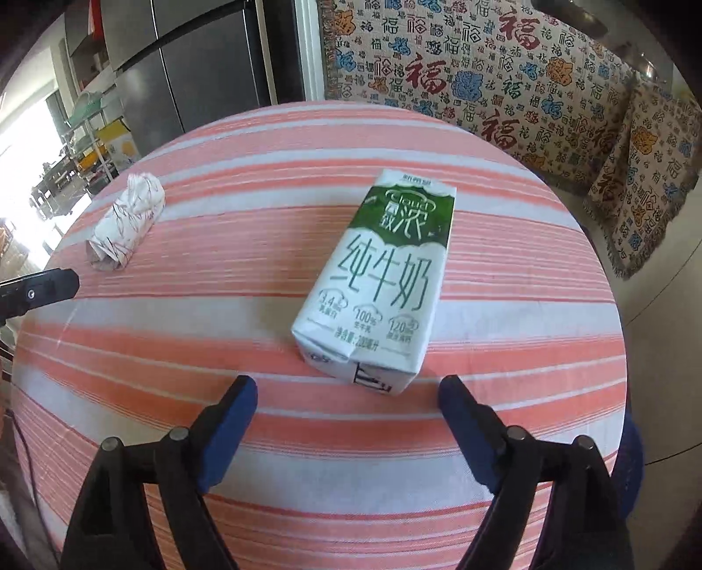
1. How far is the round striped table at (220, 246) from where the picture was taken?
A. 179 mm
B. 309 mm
A
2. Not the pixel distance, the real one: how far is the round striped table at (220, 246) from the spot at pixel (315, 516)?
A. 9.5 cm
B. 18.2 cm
B
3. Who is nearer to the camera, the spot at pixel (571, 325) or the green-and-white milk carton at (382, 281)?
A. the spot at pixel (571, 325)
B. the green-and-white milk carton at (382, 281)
B
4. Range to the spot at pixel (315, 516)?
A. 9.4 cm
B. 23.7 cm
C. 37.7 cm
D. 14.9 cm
A
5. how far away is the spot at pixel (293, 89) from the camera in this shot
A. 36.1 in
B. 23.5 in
B
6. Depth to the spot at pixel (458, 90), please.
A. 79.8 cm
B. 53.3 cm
B
